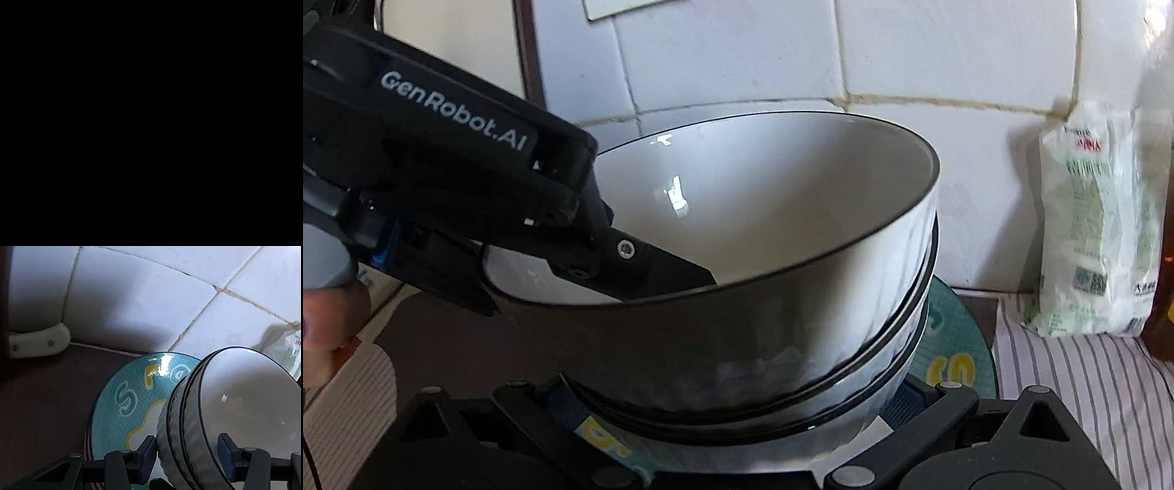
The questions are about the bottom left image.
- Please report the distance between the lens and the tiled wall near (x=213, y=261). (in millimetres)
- Roughly 198 mm from the viewpoint.
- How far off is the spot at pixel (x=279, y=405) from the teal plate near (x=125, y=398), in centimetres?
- That's roughly 14.2 cm.
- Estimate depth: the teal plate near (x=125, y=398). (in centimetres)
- 21.7 cm, roughly.
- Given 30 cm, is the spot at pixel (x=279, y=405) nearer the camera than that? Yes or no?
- yes
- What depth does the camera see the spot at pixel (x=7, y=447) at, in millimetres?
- Around 173 mm.
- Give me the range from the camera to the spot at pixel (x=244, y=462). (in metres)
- 0.091 m.
